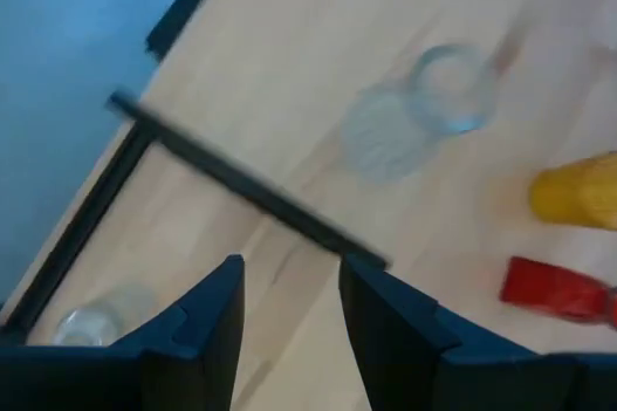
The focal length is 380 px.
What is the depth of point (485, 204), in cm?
40.8
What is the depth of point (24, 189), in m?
1.12
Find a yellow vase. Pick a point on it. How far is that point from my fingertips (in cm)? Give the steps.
Where the fingertips would meet: pixel (291, 270), depth ≈ 11.0 cm
Yellow vase: pixel (578, 190), depth ≈ 34.3 cm
Ahead = object depth − fingertip depth = 34.3 − 11.0 = 23.3 cm
Right of the fingertips ≈ 28.5 cm
Down from the fingertips ≈ -3.2 cm
Straight-line distance = √(ahead² + right² + down²) = √(23.3² + 28.5² + (-3.2)²) = 37.0 cm
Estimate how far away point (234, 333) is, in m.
0.08
